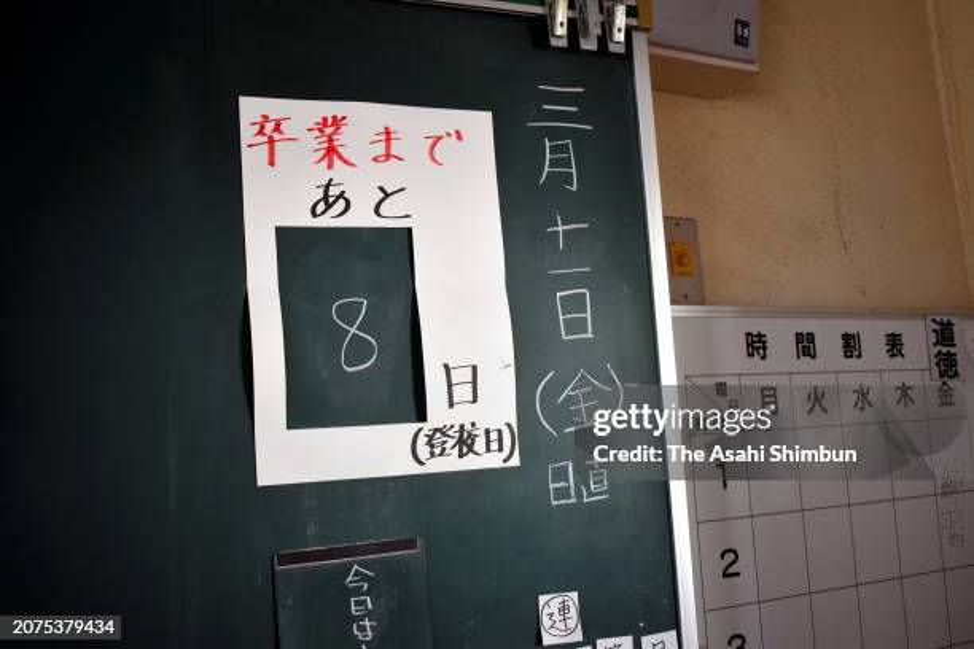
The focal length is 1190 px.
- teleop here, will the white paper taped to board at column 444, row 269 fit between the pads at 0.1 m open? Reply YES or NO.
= NO
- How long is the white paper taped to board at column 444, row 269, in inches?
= 17
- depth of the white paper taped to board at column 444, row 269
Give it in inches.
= 53
